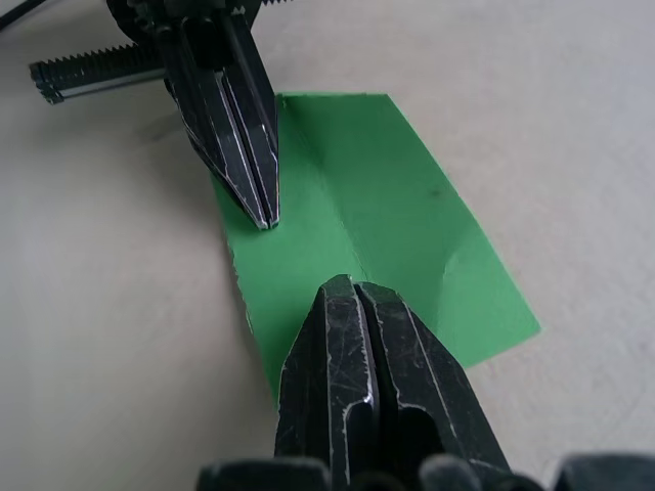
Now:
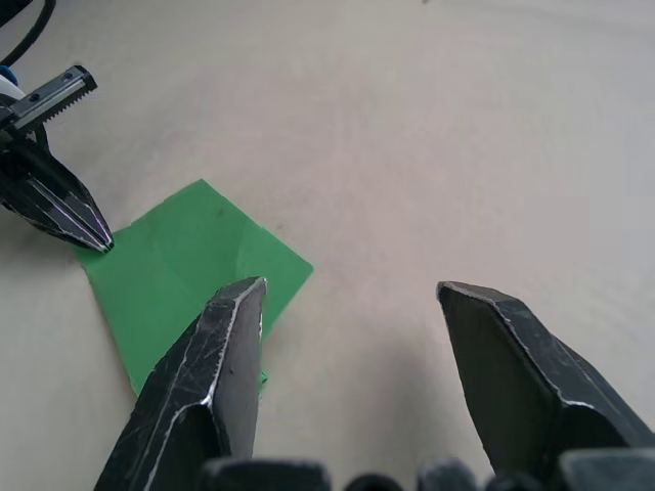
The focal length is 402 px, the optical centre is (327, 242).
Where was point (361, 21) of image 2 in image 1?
out of view
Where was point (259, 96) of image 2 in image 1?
[436, 21]
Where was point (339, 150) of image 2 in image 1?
[550, 117]
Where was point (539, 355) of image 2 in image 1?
on the gripper
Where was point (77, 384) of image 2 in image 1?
[164, 297]
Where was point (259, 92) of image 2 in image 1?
[436, 16]
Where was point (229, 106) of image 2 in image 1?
[394, 21]
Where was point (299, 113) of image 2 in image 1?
[493, 56]
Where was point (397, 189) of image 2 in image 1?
[636, 188]
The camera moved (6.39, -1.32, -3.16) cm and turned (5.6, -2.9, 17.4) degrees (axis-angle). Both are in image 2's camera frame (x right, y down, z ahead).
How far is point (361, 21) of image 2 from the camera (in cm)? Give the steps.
In image 1: out of view, so can't triangulate
Estimated depth ≈ 21.0 cm
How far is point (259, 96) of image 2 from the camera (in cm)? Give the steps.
In image 1: (436, 21)
Lens distortion: small
Without the rotation = (436, 21) rotated by (-5.6, 2.9, -17.4) degrees = (389, 43)
Disparity in x = 389 - 259 = 130 px
Pixels from centre = 389 - 327 = 62 px
Depth = (focal length · move right - pixels from centre · move ahead) / disparity = (402 · 6.39 - 62 · (-3.16)) / 130 = (2568.78 - (-195.92)) / 130 = 2764.7 / 130 = 21.3 cm
